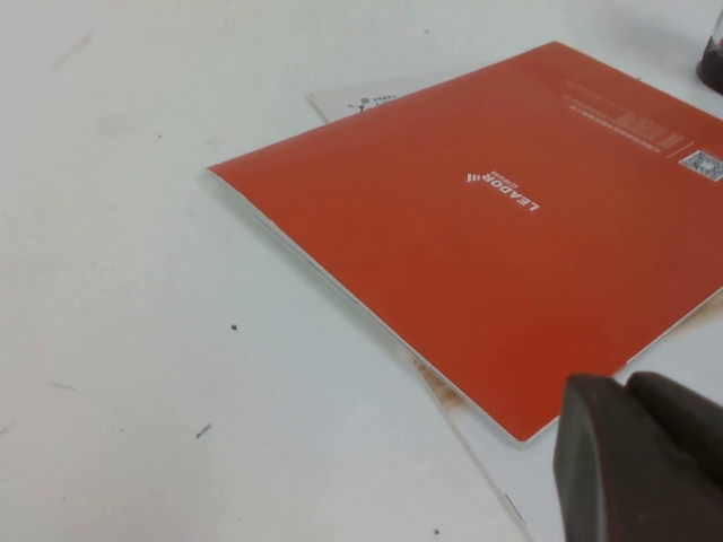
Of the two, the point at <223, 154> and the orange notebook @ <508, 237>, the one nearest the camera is the orange notebook @ <508, 237>.
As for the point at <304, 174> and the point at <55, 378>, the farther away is the point at <304, 174>.
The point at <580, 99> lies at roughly 43.9 centimetres from the camera.
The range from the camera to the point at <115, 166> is 38.7 centimetres.
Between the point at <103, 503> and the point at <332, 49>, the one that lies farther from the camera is the point at <332, 49>.
